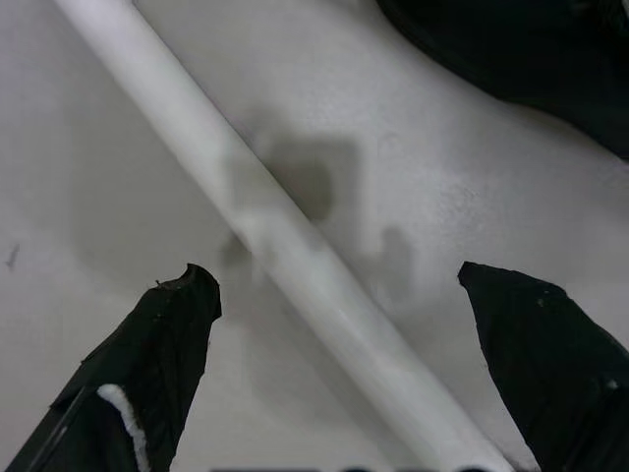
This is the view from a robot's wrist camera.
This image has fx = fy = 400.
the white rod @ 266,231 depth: 15 cm.
